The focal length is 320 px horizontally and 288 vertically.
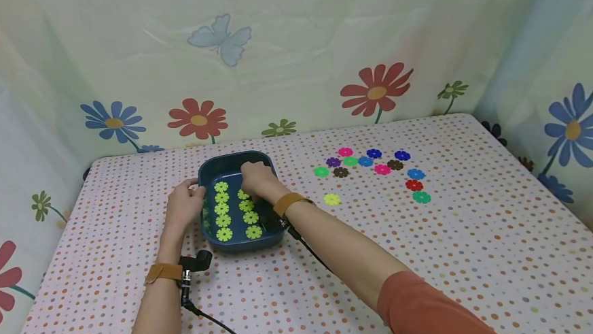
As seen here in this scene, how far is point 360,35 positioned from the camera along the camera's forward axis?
66.7 cm

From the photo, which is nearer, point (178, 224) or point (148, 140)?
point (178, 224)

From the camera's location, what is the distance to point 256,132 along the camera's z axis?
2.779 ft

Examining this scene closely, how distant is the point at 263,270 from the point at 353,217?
21.4 cm

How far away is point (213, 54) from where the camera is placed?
621 millimetres

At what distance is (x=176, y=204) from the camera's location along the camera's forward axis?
1.892ft

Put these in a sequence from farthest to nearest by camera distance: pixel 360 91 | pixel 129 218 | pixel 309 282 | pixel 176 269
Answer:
1. pixel 360 91
2. pixel 129 218
3. pixel 309 282
4. pixel 176 269

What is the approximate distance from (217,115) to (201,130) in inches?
2.88

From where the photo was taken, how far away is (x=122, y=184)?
2.518 feet

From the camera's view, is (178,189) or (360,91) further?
(360,91)

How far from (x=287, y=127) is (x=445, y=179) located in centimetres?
36.8

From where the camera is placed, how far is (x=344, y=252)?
44.9 centimetres

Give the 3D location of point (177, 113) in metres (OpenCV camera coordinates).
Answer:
(-0.290, -0.144, 0.742)

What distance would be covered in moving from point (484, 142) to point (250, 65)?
0.567 metres

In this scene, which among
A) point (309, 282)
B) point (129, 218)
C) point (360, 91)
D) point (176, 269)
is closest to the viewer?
point (176, 269)

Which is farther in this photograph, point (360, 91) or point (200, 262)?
point (360, 91)

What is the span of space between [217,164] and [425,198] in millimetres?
443

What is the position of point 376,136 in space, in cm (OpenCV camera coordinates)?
(19.2, -8.5, 85.6)

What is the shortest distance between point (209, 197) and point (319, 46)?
432mm

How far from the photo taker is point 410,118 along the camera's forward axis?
0.909m

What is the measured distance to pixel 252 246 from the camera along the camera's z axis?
2.107 ft

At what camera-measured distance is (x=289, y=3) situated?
1.877 feet

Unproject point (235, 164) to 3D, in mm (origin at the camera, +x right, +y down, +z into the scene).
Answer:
(-145, -5, 761)
